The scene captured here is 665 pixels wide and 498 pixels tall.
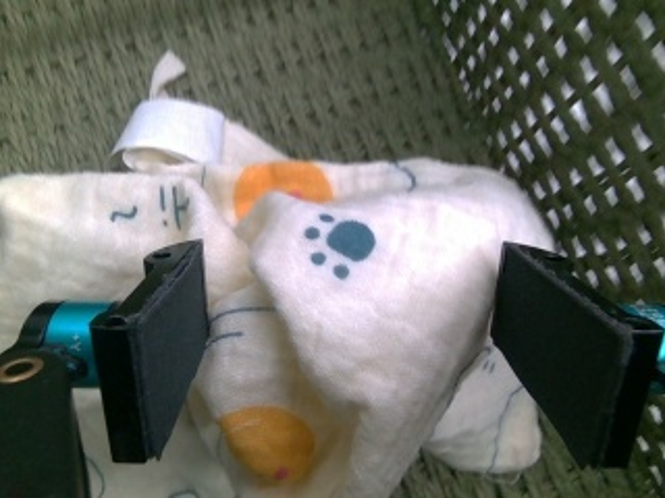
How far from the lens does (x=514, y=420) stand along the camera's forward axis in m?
0.143

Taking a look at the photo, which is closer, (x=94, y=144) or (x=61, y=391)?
(x=61, y=391)

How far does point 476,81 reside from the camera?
0.200 m

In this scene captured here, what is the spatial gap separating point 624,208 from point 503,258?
0.267 feet

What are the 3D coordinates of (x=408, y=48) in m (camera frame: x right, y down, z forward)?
(0.035, -0.093, 0.210)

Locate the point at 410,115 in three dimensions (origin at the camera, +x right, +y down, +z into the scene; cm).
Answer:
(3.5, -6.0, 20.3)

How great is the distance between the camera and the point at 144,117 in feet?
0.558

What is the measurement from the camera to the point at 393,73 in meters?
0.206

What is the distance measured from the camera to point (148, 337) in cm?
6.7

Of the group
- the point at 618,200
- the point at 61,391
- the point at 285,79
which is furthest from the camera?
the point at 285,79

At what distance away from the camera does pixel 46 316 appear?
2.96 inches

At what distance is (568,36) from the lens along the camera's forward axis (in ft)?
0.497

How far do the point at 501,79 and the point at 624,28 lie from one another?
5.5 centimetres

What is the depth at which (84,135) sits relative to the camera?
0.175 m

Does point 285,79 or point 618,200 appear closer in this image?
point 618,200

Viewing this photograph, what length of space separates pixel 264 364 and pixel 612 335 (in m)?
0.063

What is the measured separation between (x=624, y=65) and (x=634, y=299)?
7.7cm
